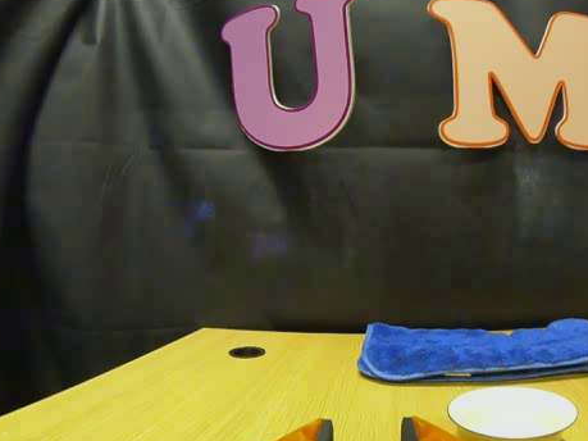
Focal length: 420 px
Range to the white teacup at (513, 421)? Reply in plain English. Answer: The camera is separated from the white teacup at (513, 421) by 8.1 inches.
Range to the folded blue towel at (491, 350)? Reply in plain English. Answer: The camera is separated from the folded blue towel at (491, 350) by 16.0 inches.
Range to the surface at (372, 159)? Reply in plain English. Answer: The camera is separated from the surface at (372, 159) by 25.5 inches.
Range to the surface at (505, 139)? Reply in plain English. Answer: The camera is separated from the surface at (505, 139) by 22.8 inches.
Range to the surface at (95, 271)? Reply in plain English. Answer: The camera is separated from the surface at (95, 271) by 27.1 inches.
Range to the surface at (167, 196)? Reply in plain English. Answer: The camera is separated from the surface at (167, 196) by 28.9 inches.
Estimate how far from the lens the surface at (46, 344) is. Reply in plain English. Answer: Looking through the camera, the surface at (46, 344) is about 25.3 inches away.
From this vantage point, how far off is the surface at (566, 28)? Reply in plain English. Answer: From the viewpoint of this photo, the surface at (566, 28) is 21.4 inches away.
